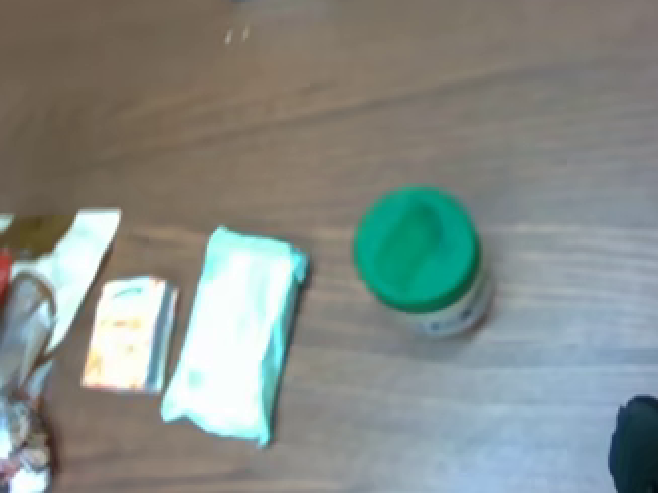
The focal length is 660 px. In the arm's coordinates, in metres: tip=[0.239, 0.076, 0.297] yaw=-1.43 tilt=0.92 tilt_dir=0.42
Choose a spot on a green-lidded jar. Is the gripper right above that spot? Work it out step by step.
Green-lidded jar: at (419, 250)
Where the gripper would land: (495, 481)
Error right in the image ~ -0.019 m
Error up in the image ~ 0.109 m
Image right, in the arm's axes = (cos(yaw), sin(yaw)) = (cos(-1.43), sin(-1.43)) = (0.140, -0.990)
Image up, in the arm's axes = (-sin(yaw), cos(yaw)) = (0.990, 0.140)
Move = error right * image right + error up * image up = -0.019 * (0.140, -0.990) + 0.109 * (0.990, 0.140) = (0.105, 0.034) m
New position = tip + move = (0.239, 0.076) + (0.105, 0.034) = (0.344, 0.110) m
Length of the move = sqrt(0.105**2 + 0.034**2) = 0.110 m
Lined up (within 0.02 m)? 0.110 >= 0.02, so no
